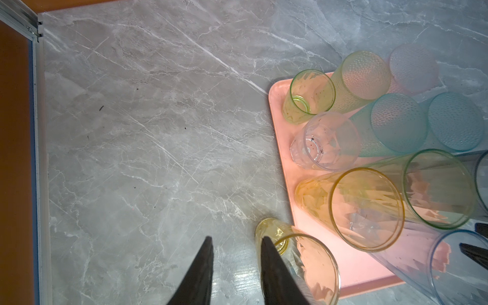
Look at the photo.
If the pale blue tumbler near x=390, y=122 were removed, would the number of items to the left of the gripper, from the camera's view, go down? No
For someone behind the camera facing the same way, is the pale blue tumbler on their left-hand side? No
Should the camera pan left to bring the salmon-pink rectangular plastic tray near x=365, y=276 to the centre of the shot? No
